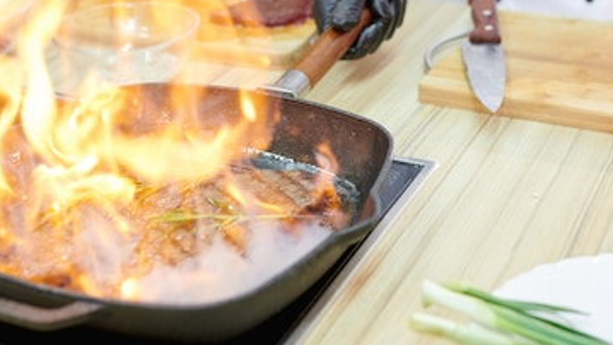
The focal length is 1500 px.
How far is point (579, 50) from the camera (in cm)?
150.6
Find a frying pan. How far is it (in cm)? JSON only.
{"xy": [221, 311], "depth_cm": 106.9}
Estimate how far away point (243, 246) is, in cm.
116.8
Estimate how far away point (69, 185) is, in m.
1.245
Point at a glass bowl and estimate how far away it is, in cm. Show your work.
Location: (123, 43)
Endpoints: (57, 55), (197, 29)
Apparent size = sqrt((197 - 57)**2 + (55 - 29)**2) = 142 px
Physical size ~ 14.9 cm
Depth = focal length * physical size / apparent size = 1500 * 14.9 / 142 = 157.4 cm
